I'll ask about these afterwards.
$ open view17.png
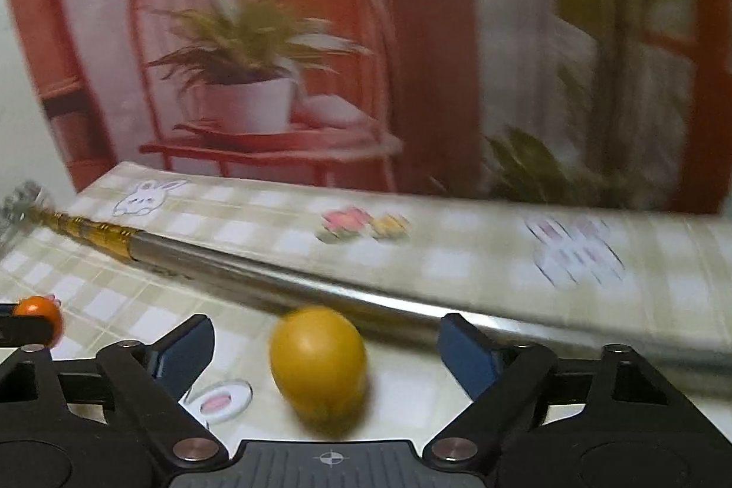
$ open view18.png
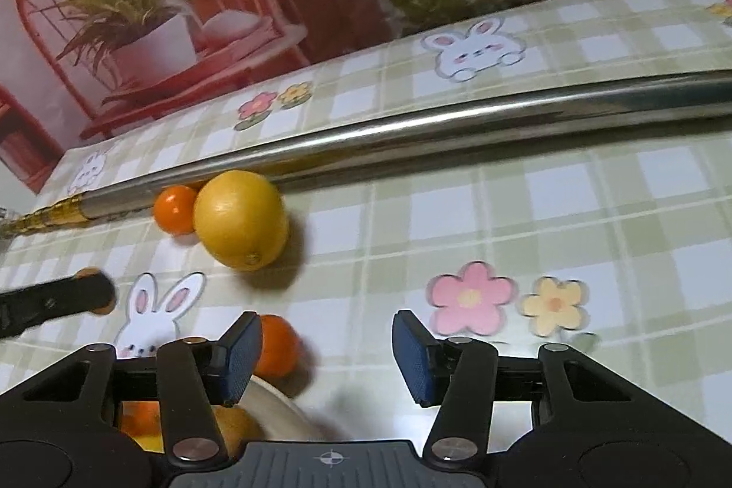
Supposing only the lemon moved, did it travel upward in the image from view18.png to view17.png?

no

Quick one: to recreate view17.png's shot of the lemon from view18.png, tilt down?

no

